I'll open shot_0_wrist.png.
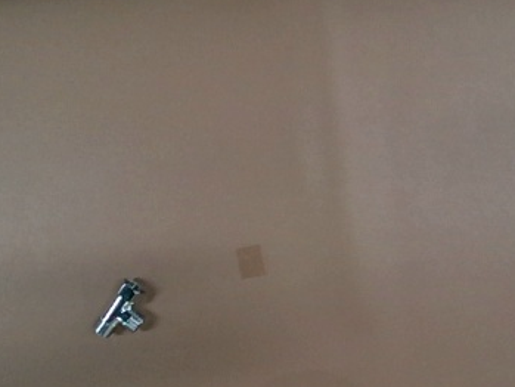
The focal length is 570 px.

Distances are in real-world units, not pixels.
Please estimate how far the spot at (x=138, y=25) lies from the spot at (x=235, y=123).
In the real scene, the spot at (x=138, y=25) and the spot at (x=235, y=123) are separated by 5 inches, point to point.
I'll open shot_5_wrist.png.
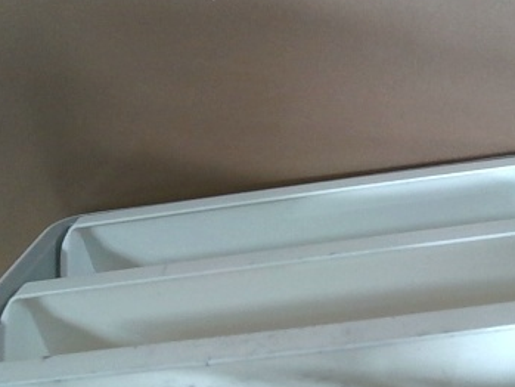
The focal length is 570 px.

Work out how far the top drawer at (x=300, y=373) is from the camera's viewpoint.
The range from the camera to the top drawer at (x=300, y=373) is 7 inches.
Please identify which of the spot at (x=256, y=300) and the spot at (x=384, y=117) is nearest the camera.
The spot at (x=256, y=300) and the spot at (x=384, y=117) differ in depth, and the closer of them is the spot at (x=256, y=300).
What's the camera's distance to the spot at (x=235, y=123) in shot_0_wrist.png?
As far as I can tell, the spot at (x=235, y=123) in shot_0_wrist.png is 22 inches from the camera.
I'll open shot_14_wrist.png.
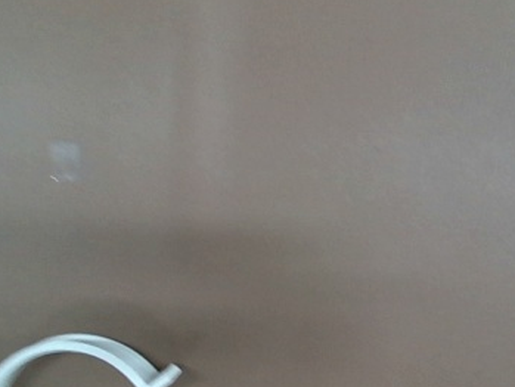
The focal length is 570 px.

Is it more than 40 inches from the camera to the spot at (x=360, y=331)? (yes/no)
no
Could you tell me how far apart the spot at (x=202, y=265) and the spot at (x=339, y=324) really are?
The spot at (x=202, y=265) and the spot at (x=339, y=324) are 5 inches apart.
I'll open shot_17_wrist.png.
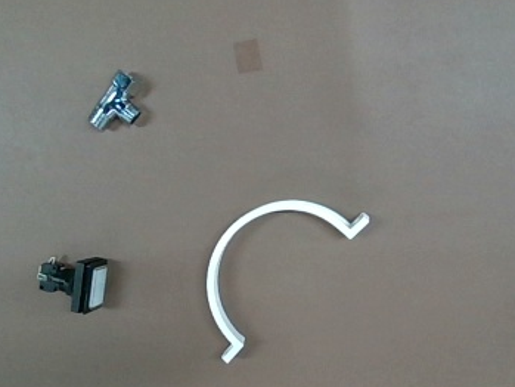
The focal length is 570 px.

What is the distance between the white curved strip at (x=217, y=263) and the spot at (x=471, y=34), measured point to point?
The real-world distance between the white curved strip at (x=217, y=263) and the spot at (x=471, y=34) is approximately 13 inches.
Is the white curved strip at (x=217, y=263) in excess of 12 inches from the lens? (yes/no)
yes
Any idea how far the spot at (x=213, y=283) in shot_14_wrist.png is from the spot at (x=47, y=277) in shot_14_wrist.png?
The segment joining the spot at (x=213, y=283) in shot_14_wrist.png and the spot at (x=47, y=277) in shot_14_wrist.png has a length of 5 inches.
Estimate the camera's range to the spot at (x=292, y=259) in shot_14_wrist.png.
The estimated depth of the spot at (x=292, y=259) in shot_14_wrist.png from the camera is 18 inches.
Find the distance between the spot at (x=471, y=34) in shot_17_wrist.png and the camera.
From the lens, the spot at (x=471, y=34) in shot_17_wrist.png is about 21 inches away.
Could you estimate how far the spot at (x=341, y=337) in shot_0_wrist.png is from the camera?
The range from the camera to the spot at (x=341, y=337) in shot_0_wrist.png is 21 inches.
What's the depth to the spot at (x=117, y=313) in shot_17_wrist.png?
The spot at (x=117, y=313) in shot_17_wrist.png appears at a camera distance of 23 inches.
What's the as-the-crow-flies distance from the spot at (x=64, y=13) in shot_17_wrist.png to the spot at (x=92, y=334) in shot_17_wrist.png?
The Euclidean distance from the spot at (x=64, y=13) in shot_17_wrist.png to the spot at (x=92, y=334) in shot_17_wrist.png measures 12 inches.
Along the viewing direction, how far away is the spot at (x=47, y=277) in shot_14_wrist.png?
The depth at the spot at (x=47, y=277) in shot_14_wrist.png is 19 inches.
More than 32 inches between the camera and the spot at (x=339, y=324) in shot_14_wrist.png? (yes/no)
no
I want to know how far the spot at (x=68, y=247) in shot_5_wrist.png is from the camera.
As far as I can tell, the spot at (x=68, y=247) in shot_5_wrist.png is 12 inches from the camera.
